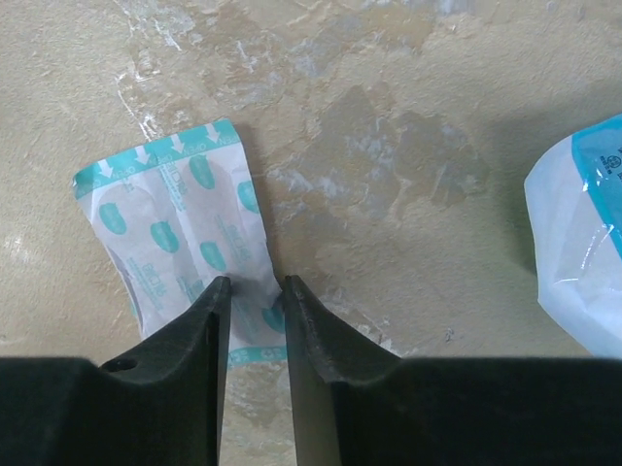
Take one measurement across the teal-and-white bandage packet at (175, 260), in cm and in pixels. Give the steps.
Real span ≈ 5.4 cm
Edge pixels: (121, 275), (264, 236)
Span in pixels = √((264 - 121)² + (275 - 236)²) = 148 px
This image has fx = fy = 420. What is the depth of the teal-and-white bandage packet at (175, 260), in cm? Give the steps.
Distance from the camera = focal length · real span / span in pixels = 420 · 5.4 / 148 = 15.3 cm
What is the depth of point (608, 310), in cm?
13.3
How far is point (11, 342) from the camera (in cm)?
16.2
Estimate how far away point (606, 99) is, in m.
0.13
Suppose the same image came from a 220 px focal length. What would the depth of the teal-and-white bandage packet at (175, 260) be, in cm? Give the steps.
Distance from the camera = focal length · real span / span in pixels = 220 · 5.4 / 148 = 8.0 cm
